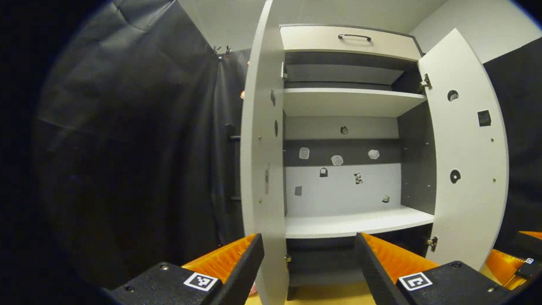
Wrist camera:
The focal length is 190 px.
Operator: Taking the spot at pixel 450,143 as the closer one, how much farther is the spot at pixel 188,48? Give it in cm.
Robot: 35.8 centimeters
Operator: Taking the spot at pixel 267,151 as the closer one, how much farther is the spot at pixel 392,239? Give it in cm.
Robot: 28.5 centimeters
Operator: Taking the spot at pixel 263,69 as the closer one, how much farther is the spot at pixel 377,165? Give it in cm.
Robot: 40.3 centimeters
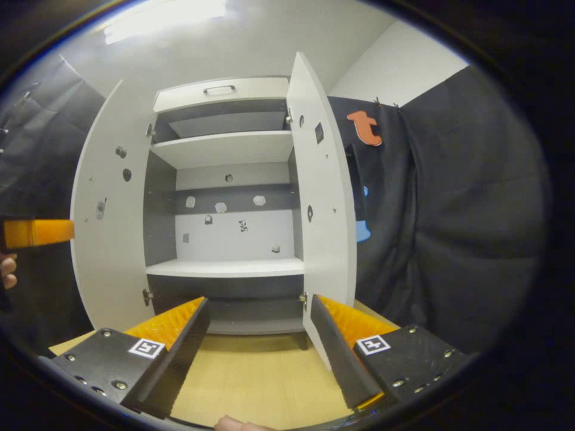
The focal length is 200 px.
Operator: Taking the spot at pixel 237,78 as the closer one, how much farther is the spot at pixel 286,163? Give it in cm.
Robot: 25.3 centimeters
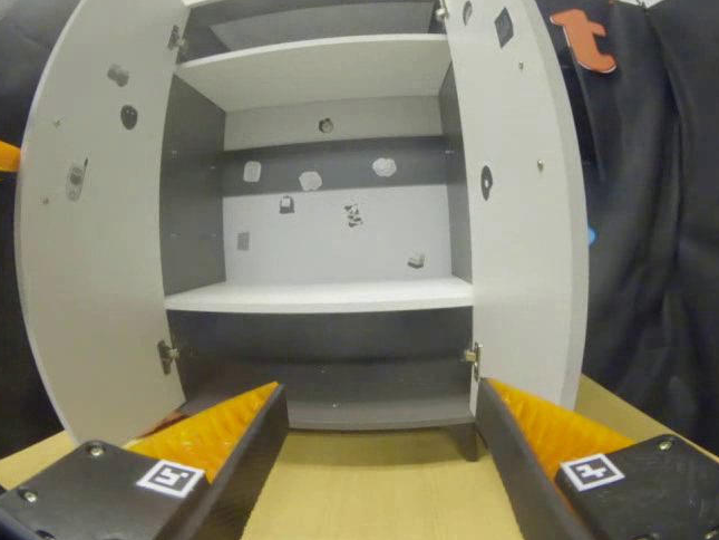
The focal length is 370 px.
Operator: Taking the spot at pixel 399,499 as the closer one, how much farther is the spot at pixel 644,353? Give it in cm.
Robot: 34.3 centimeters
